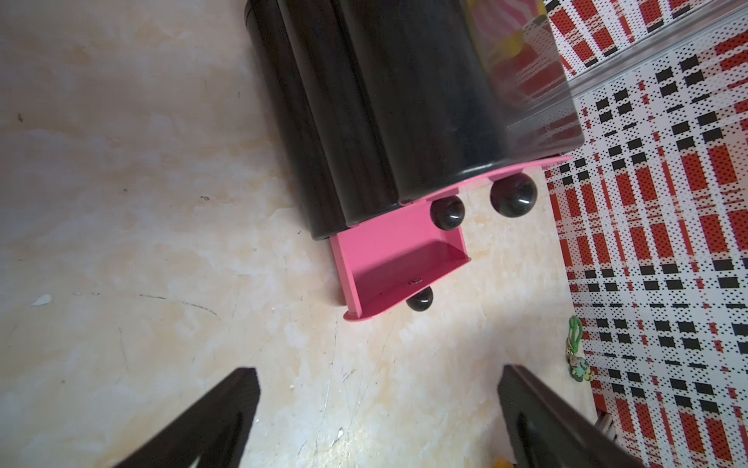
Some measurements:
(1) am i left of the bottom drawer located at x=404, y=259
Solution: yes
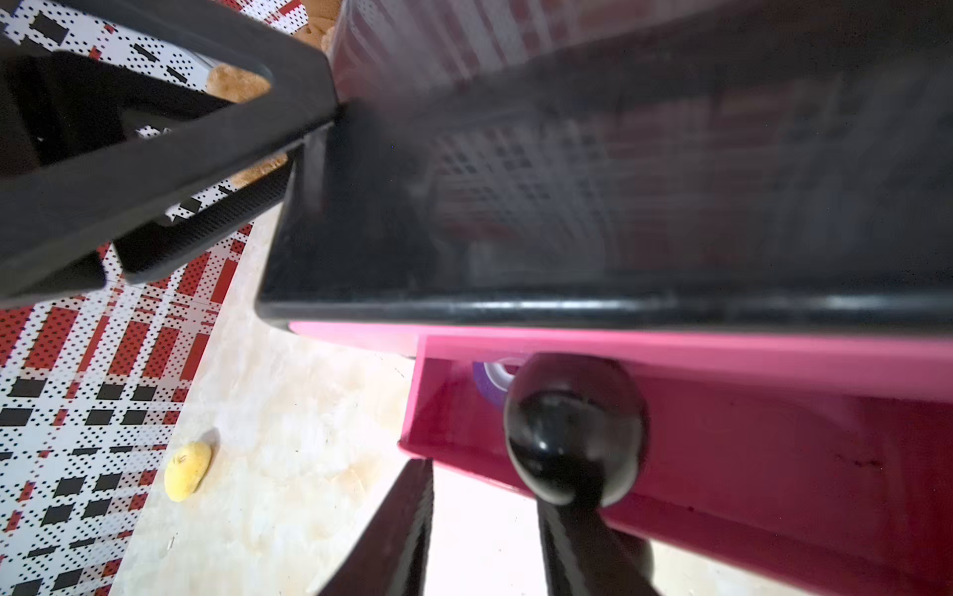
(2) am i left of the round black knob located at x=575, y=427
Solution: yes
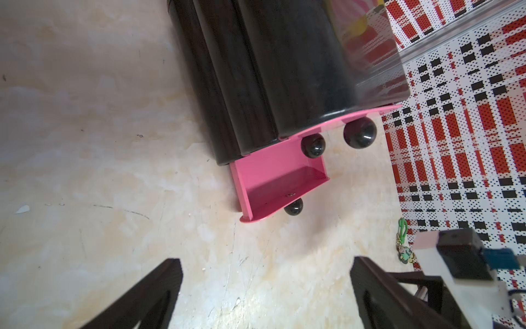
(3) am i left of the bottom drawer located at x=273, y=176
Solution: yes
